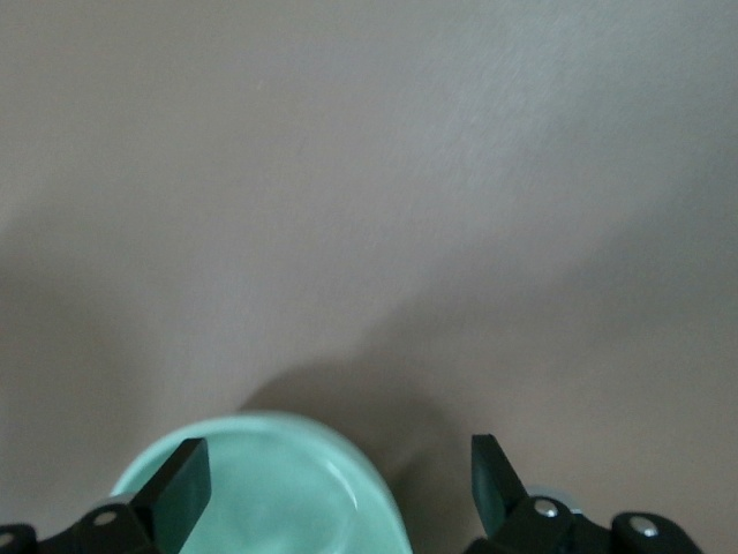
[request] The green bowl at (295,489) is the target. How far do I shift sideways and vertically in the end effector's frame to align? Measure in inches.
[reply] left by 1.0 inches; down by 1.8 inches
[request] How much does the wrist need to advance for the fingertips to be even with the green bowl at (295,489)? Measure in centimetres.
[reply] about 4.3 centimetres
